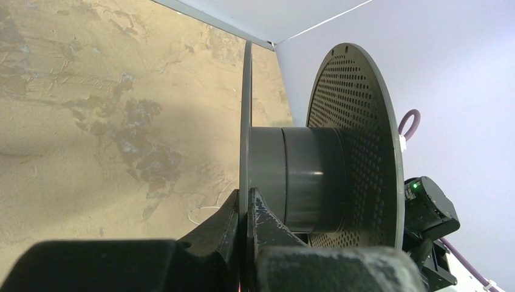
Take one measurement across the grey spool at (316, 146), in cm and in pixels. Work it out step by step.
Actual size ≈ 6.7 cm
Edges: (242, 146), (399, 146)
Size in pixels = 399 - 242 = 157 px
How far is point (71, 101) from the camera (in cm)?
29.7
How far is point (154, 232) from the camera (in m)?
0.352
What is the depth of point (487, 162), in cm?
63.6
